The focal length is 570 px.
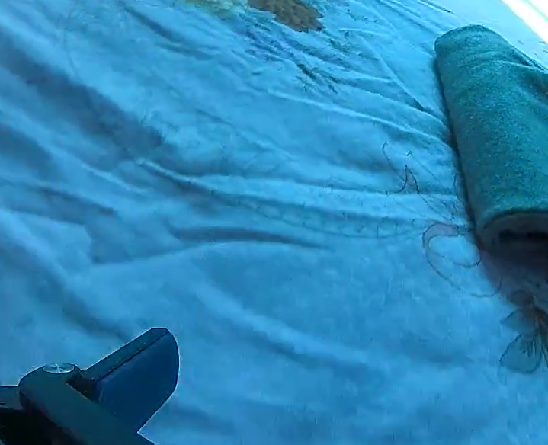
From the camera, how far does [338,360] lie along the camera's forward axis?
0.198 metres

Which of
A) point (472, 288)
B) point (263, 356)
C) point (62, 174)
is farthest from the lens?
point (472, 288)

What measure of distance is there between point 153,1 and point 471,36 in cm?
25.4

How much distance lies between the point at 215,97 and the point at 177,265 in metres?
0.124

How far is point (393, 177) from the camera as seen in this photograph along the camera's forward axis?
0.990 feet

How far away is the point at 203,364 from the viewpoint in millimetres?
178

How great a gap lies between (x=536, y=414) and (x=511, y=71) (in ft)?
0.859

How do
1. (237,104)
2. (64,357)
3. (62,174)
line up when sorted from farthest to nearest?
(237,104) → (62,174) → (64,357)

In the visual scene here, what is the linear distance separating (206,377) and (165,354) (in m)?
0.046

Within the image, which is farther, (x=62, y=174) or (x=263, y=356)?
(x=62, y=174)

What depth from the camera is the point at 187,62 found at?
314mm

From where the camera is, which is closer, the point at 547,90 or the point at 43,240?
the point at 43,240

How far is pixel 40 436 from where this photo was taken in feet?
0.289

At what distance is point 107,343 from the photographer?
17.0cm

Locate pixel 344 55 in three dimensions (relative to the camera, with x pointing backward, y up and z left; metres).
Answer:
(-0.396, 0.120, -0.048)

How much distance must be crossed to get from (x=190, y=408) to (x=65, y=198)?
0.093 metres

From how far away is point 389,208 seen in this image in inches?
10.87

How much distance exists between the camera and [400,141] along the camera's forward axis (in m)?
0.331

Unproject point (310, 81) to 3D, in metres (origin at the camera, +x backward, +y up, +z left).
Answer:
(-0.349, 0.088, -0.022)

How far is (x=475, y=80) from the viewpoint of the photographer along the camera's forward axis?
373 mm

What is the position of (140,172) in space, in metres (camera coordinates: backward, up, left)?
(-0.233, 0.020, 0.056)

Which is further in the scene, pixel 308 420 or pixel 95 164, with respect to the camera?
pixel 95 164

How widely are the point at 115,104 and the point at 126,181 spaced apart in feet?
0.163
